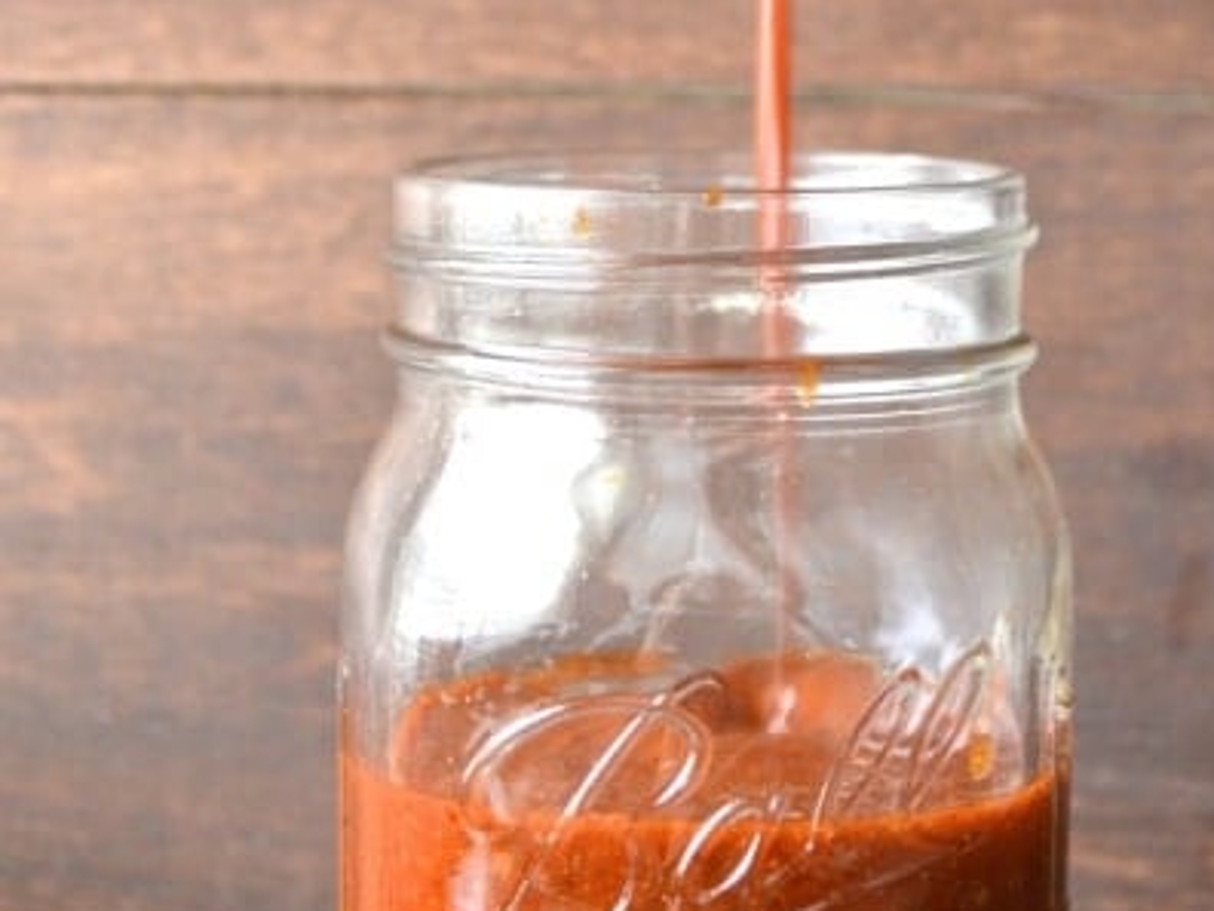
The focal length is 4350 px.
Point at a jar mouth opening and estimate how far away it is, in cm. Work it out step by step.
Position in the image: (703, 213)
Endpoints: (397, 219), (1022, 213)
Size in the image = sqrt((1022 - 397)**2 + (219 - 213)**2) = 625 px
Physical size ~ 6.6 cm
Distance from the camera = focal length * physical size / size in the image = 4350 * 6.6 / 625 = 45.9 cm
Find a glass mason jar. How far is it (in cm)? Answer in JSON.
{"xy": [709, 799], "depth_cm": 44.9}
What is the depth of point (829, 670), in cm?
46.5
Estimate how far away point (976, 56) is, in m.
0.576
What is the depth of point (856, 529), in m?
0.463
